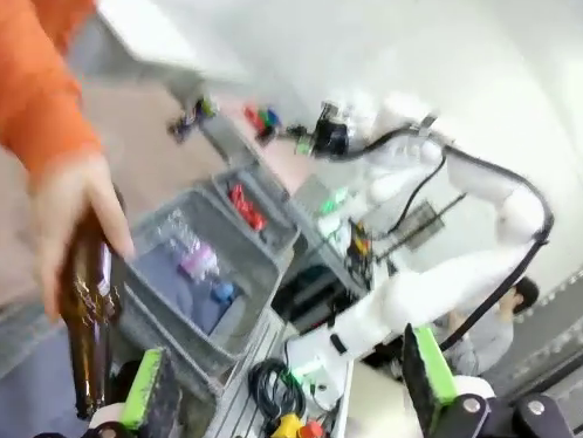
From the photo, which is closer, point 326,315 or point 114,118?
point 114,118

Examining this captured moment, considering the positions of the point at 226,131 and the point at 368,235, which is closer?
the point at 226,131

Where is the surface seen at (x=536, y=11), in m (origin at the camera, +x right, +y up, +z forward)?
(1.724, 1.459, 2.372)

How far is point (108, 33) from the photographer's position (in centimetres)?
115.6

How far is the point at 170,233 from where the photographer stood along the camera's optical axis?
2.335 ft

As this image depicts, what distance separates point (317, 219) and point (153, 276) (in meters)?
1.57

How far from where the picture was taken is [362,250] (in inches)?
87.75

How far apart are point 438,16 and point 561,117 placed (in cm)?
123.9

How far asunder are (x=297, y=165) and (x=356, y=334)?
1.48 m

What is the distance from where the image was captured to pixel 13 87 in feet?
0.87

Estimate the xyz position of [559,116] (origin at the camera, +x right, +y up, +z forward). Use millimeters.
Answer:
(2113, 821, 2826)

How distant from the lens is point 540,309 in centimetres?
325.1

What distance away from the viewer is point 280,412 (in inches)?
33.83

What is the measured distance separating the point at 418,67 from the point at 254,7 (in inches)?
51.59

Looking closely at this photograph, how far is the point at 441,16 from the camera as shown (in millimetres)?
2779

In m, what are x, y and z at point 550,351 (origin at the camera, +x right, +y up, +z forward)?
(2.065, -1.021, 2.810)

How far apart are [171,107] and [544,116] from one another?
2.94 meters

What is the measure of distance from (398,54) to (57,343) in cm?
306.5

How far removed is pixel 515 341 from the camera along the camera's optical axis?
125.78 inches

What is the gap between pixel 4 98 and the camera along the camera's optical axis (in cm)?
26.6

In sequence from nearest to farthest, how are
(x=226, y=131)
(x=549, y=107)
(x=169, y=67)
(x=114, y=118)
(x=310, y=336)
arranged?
1. (x=114, y=118)
2. (x=310, y=336)
3. (x=169, y=67)
4. (x=226, y=131)
5. (x=549, y=107)

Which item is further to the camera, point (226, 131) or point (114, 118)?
point (226, 131)

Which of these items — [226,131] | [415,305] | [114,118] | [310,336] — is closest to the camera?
[114,118]
